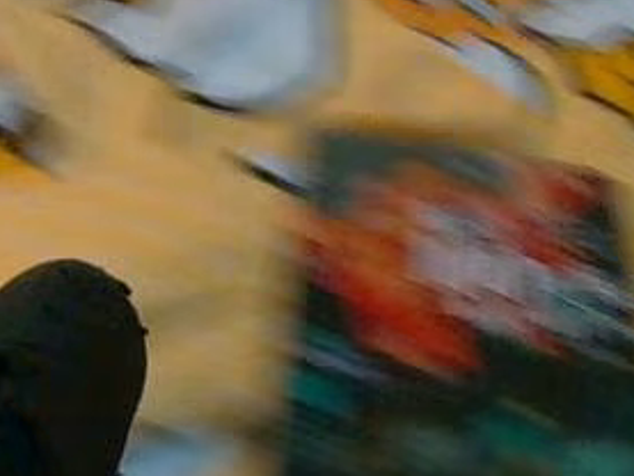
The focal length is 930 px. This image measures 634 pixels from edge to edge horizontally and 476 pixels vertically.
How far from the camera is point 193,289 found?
32.5 centimetres

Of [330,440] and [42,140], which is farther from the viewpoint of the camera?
[42,140]

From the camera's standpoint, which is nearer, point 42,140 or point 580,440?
point 580,440

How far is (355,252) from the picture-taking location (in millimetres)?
349

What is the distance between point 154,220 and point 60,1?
0.159 metres

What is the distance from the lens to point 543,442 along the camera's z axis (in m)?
0.298

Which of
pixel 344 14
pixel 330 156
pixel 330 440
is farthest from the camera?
pixel 344 14

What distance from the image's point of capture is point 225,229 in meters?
0.348

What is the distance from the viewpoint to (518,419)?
30.4 cm

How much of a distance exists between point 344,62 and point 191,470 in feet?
0.757

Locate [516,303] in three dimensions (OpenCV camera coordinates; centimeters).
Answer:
(7.3, 2.4, 33.8)

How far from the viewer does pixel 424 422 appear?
0.992ft

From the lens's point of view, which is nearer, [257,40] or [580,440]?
[580,440]

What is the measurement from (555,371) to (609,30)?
29.5 centimetres

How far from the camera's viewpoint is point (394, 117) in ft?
1.362

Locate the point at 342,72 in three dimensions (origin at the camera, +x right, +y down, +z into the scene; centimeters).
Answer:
(1.3, -7.9, 44.8)

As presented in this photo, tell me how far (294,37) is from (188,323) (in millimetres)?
198

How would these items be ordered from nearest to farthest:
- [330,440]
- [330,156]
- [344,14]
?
[330,440] → [330,156] → [344,14]

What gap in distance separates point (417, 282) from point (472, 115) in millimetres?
109

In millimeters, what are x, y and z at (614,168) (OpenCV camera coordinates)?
(137, -32, 419)

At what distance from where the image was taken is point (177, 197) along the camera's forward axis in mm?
357

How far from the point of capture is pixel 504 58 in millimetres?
509

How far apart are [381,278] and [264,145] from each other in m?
0.087
